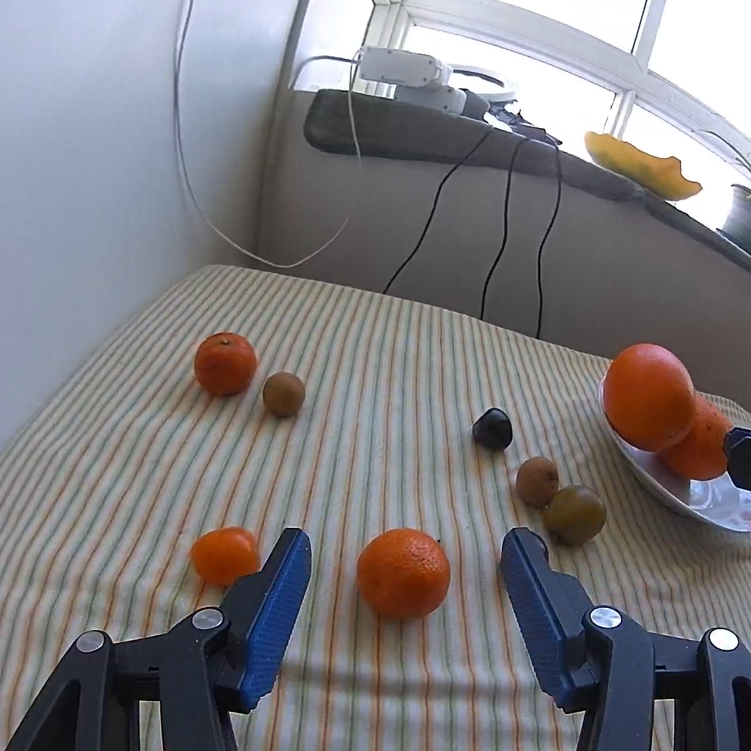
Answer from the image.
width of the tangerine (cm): 4
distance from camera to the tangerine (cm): 15
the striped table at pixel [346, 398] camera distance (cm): 26
